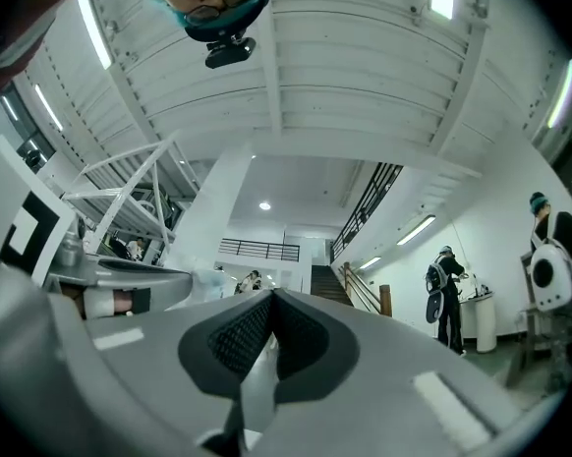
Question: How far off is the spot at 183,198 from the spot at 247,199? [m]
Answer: 6.118 meters

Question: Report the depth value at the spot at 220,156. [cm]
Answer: 127.1 centimeters

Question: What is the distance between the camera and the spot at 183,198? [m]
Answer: 1.190 meters

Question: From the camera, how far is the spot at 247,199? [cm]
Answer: 711.3 centimeters

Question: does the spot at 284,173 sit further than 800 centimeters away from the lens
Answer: no

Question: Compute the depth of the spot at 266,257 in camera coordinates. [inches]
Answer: 260.8 inches

